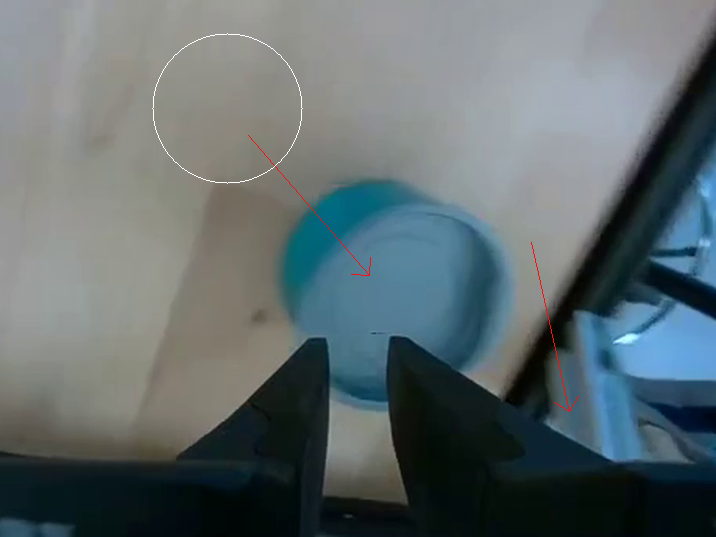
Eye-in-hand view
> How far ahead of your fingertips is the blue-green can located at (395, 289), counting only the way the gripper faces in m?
0.041m
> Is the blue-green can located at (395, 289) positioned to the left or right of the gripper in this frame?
right
